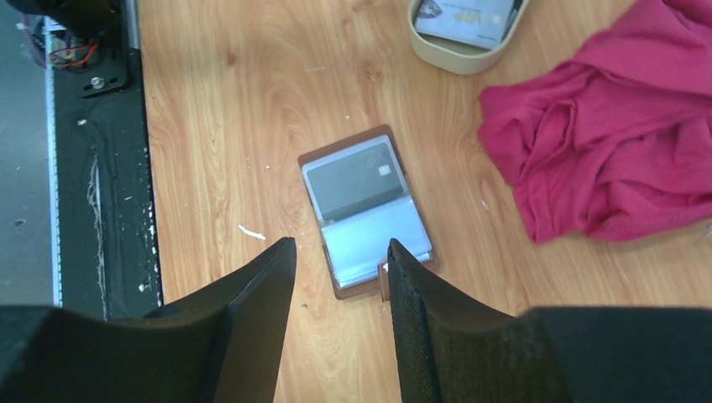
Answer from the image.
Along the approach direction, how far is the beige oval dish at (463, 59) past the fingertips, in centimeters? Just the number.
24.7
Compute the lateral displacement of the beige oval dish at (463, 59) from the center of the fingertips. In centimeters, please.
11.2 right
